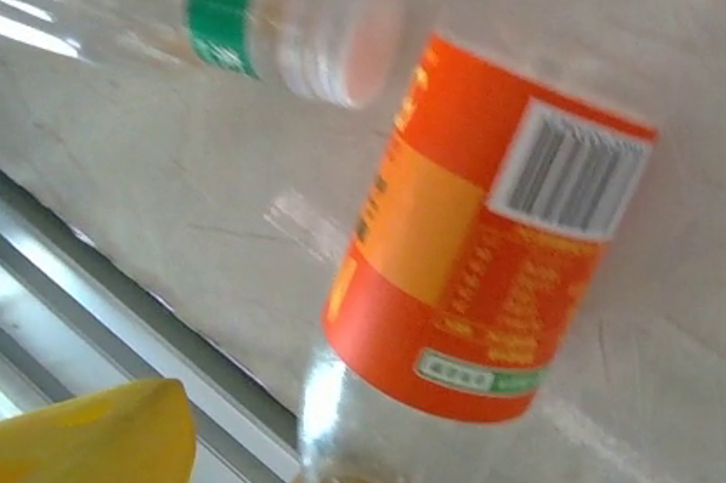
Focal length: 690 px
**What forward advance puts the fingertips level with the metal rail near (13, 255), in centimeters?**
14.3 centimeters ahead.

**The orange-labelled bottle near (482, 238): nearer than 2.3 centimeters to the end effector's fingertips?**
No.

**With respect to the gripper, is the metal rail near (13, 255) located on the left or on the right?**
Going by the photo, left.

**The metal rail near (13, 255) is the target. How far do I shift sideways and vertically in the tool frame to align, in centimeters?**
The gripper should go 16.8 centimeters left and 7.4 centimeters down.

